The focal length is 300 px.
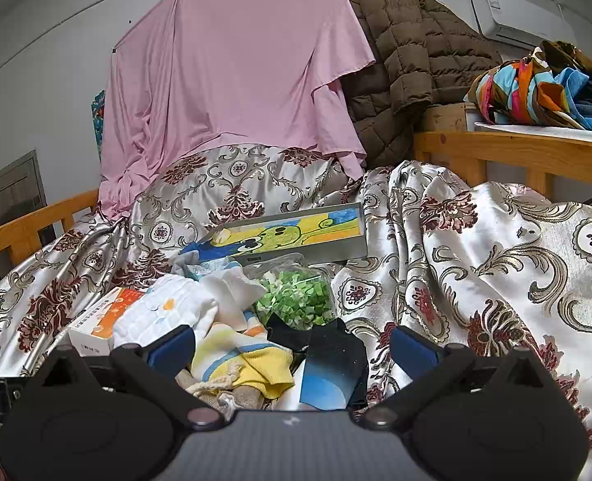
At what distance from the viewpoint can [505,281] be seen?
0.262m

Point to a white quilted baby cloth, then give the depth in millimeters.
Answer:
(166,310), 288 millimeters

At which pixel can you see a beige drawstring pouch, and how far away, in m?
[215,388], 0.212 m

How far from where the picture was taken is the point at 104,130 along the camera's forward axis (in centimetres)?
112.6

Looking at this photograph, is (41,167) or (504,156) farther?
(41,167)

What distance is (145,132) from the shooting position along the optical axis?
1.162m

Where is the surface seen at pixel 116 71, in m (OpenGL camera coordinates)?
(-0.830, 0.800, -1.075)

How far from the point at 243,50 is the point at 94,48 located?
0.820m

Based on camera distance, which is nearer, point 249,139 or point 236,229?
point 236,229

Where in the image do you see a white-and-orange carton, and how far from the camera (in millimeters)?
(101, 322), 318 millimeters

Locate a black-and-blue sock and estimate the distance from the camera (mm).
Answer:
[334,367], 238 mm

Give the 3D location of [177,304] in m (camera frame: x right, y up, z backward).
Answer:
(-0.122, -0.065, -0.292)

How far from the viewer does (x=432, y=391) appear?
62 millimetres

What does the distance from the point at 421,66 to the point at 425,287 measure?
636mm

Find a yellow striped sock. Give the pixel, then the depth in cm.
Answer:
(256, 359), 24.3 cm

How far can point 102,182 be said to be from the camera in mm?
1000

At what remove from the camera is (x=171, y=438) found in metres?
0.044

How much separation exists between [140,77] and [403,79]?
1.123 meters

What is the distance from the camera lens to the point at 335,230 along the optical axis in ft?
2.037

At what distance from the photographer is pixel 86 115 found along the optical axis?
117.1 cm

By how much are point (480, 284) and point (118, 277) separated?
0.597 m
